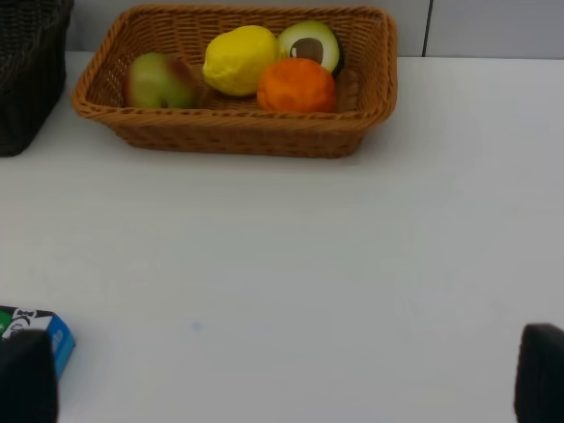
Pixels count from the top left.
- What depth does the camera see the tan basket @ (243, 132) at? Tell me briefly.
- Around 522mm.
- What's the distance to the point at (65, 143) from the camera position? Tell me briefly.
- About 588mm.
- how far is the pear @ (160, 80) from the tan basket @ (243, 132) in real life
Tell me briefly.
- It's about 89mm.
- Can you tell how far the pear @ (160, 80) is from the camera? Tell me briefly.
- About 525mm from the camera.
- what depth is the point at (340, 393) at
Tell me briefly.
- About 393mm from the camera.
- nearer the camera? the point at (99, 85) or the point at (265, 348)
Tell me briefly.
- Looks like the point at (265, 348).
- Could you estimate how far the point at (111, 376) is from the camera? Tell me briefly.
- The point at (111, 376) sits about 409mm away.
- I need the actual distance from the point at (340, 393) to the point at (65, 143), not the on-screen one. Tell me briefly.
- It comes to 376mm.
